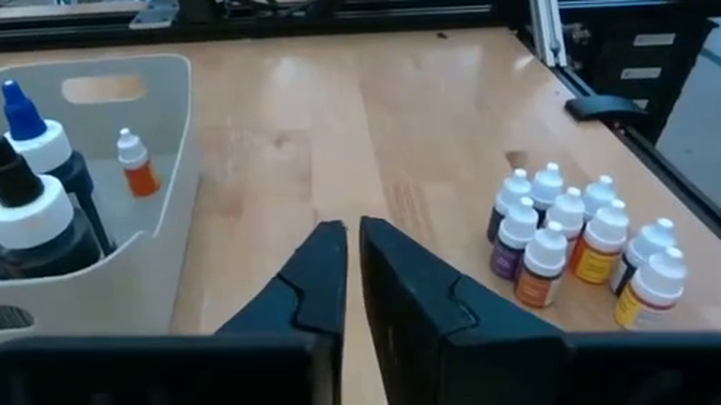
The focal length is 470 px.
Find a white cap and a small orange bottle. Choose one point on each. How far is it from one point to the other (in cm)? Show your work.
White cap: at (26, 225), depth ≈ 16.9 cm
Small orange bottle: at (143, 179), depth ≈ 31.9 cm
Offset in the image plane ≈ 1.0 cm
Depth offset = 31.9 - 16.9 = 15.0 cm
Distance = sqrt(offset in the image plane^2 + depth offset^2) = sqrt(1.0^2 + 15.0^2) = 15.0 cm
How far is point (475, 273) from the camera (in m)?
0.256
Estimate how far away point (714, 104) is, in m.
1.768
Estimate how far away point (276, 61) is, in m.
0.496
